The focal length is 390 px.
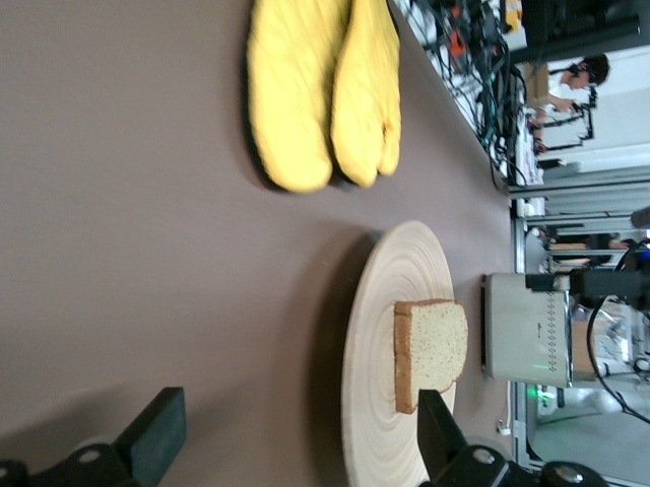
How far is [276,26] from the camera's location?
24.6 cm

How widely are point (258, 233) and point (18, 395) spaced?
145mm

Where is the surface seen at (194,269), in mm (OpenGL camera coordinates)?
(-71, -11, -209)

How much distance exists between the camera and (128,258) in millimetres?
178

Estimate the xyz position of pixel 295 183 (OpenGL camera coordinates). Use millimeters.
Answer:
(-22, 43, -263)

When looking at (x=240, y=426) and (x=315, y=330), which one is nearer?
(x=240, y=426)

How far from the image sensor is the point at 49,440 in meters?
0.15

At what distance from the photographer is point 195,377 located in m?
0.21

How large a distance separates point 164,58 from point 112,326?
13.2 centimetres

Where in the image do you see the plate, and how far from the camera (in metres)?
(381, 335), 0.358 metres

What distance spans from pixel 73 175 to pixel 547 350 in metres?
0.89

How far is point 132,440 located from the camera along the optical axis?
0.11 meters

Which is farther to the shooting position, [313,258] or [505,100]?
[505,100]

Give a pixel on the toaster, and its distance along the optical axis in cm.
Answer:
(523, 330), 83.0 cm

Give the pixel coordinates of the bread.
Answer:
(437, 350)

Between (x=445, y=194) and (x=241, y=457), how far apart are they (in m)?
0.54

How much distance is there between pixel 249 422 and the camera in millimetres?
242

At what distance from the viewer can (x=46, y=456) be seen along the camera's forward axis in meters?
0.15

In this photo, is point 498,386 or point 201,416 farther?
point 498,386

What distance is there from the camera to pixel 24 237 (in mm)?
143
